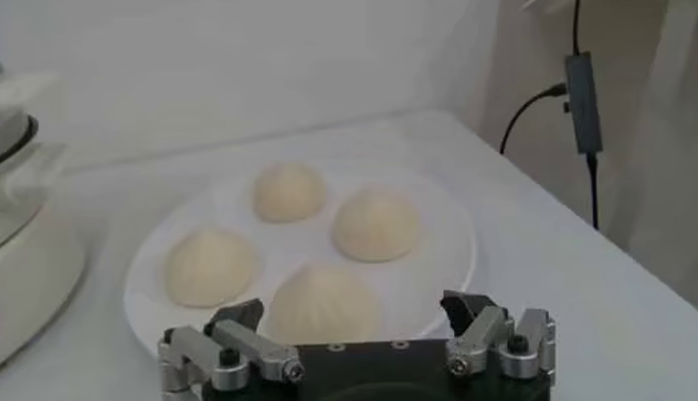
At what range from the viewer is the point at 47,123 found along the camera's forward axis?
600mm

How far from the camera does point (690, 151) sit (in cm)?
65.4

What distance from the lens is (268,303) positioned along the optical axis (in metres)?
0.37

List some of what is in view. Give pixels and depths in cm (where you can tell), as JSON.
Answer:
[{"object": "hanging cable", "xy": [581, 83]}, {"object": "flat white plate", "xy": [446, 272], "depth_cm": 36.3}]

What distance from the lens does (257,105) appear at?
25.95 inches

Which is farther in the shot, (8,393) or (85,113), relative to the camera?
(85,113)

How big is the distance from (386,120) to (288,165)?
26.1cm

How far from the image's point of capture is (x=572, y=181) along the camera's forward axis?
77.4 centimetres

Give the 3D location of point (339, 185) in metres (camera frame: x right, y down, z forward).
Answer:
(-0.012, -0.017, 0.517)

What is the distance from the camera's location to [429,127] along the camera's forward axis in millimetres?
667

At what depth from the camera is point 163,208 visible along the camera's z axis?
53.3cm

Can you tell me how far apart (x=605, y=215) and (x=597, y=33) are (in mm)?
295

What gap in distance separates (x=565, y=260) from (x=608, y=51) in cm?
43.4

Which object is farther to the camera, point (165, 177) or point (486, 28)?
point (486, 28)

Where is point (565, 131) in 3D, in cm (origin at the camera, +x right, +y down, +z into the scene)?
(34.9, -11.2, 72.6)

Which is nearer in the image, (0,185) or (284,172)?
(0,185)

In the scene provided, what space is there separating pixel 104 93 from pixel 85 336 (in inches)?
14.67

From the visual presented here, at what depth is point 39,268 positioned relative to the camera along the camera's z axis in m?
0.35
